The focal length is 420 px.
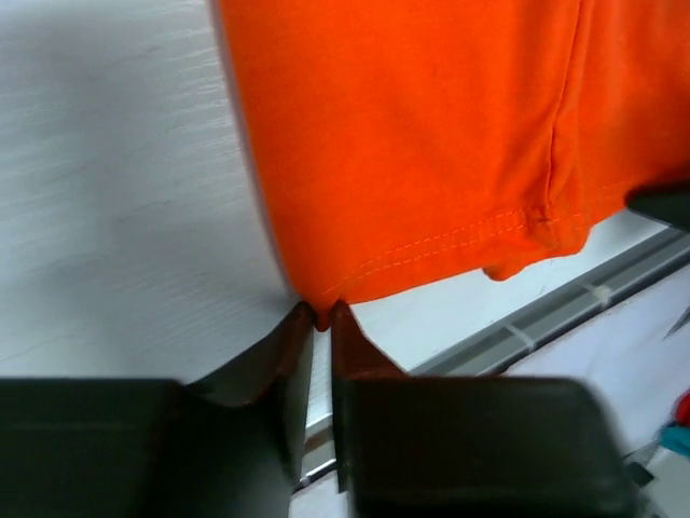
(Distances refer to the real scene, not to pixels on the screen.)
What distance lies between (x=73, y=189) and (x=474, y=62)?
4.37 inches

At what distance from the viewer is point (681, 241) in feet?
0.912

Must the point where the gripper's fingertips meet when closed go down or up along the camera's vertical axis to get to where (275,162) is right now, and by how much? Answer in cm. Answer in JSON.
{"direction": "up", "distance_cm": 4.3}

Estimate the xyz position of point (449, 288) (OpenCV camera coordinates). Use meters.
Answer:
(0.048, 0.011, 0.182)

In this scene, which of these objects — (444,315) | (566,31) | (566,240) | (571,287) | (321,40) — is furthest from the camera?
(571,287)

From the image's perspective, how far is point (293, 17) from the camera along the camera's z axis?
0.094 m

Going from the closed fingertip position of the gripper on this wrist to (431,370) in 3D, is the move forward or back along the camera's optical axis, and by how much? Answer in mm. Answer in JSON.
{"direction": "forward", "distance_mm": 63}

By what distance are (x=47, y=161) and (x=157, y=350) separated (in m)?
0.061

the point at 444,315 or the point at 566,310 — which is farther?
the point at 566,310

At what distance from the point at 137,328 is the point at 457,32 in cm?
12.1

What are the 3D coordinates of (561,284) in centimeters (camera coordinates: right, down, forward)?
(12.2, 1.2, 22.9)

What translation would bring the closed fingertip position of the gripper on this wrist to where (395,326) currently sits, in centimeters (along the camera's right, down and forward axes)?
(3.0, 1.0, 2.8)

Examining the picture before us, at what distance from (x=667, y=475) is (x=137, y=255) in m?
0.887

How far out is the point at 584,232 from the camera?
17.6 centimetres

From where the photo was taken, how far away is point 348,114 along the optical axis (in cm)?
11.3

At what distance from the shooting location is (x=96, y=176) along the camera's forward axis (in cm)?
9.5

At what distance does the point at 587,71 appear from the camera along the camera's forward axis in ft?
0.478

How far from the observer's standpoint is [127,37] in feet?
0.277

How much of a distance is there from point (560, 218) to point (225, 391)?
14.7cm

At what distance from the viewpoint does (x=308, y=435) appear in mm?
188

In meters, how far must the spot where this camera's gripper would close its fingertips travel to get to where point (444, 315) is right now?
0.068

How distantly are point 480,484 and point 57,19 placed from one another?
10.0cm

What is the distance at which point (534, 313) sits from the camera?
23.4cm

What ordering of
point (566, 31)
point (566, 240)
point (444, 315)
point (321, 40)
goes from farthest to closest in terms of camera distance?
point (444, 315) → point (566, 240) → point (566, 31) → point (321, 40)

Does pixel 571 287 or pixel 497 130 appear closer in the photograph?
pixel 497 130

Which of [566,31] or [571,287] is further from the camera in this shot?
[571,287]

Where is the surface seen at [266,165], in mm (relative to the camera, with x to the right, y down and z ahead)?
(-18, -25, 110)
